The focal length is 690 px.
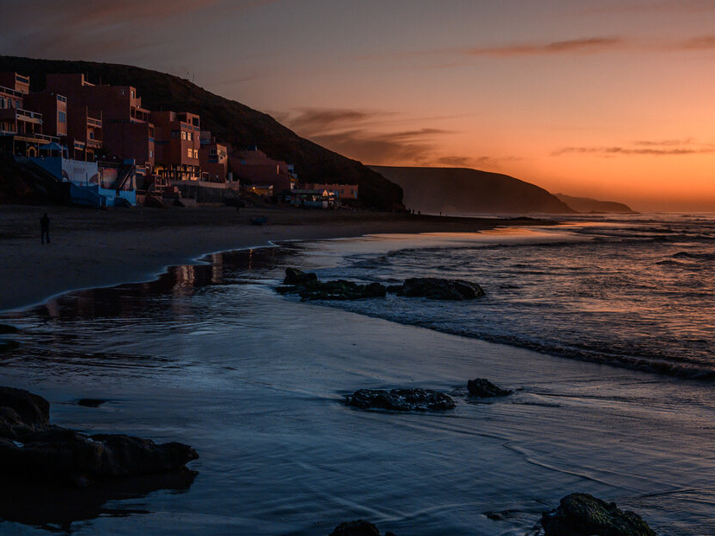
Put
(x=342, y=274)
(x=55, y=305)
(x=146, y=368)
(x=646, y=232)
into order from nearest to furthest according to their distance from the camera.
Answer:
(x=146, y=368) → (x=55, y=305) → (x=342, y=274) → (x=646, y=232)

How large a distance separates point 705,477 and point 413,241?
4374 centimetres

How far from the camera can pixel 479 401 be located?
763 centimetres

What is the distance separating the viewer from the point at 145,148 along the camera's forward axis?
75395mm

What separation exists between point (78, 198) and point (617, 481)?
169 feet

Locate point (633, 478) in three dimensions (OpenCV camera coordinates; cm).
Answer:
(213, 163, 537)

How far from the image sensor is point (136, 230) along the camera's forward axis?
36.8 m

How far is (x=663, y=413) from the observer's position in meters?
7.51

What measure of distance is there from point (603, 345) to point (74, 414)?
8555mm

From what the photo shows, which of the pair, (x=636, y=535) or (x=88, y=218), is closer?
(x=636, y=535)

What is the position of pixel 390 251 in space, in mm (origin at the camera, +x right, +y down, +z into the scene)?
(1765, -899, 37655)

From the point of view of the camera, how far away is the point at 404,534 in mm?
4124

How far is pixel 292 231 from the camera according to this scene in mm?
52101

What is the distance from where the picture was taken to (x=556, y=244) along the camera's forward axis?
50.0m

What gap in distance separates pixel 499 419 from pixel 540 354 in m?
4.18

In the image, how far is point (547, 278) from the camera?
23983mm

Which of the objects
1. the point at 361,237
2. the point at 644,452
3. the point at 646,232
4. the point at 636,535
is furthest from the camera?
the point at 646,232

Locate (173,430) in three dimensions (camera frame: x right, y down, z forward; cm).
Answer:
(-162, 143, 596)

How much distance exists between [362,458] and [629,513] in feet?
6.73

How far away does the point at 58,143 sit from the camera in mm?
60019

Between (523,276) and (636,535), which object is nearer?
(636,535)

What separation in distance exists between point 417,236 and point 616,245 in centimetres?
1513

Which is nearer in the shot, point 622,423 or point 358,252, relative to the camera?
point 622,423
